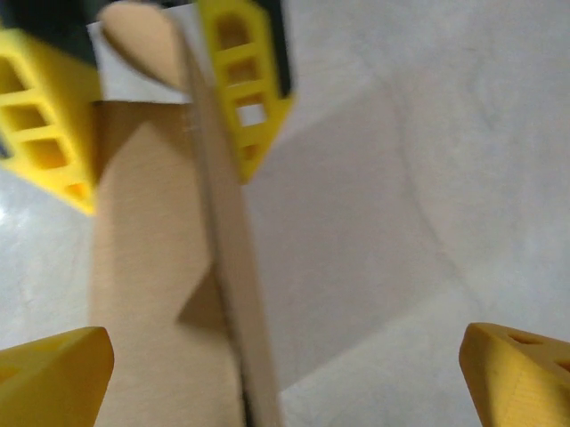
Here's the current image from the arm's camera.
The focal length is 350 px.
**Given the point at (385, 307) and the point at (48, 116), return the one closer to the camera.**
The nearer one is the point at (48, 116).

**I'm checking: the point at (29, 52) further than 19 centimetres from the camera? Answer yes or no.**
No

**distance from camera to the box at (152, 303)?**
Looks like 10.6 centimetres.

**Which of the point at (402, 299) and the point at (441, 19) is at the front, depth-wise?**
The point at (402, 299) is nearer.

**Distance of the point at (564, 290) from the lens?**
34.6 centimetres.

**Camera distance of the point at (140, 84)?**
Its depth is about 29.3 centimetres.

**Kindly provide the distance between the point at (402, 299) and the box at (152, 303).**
About 24.6 centimetres apart.

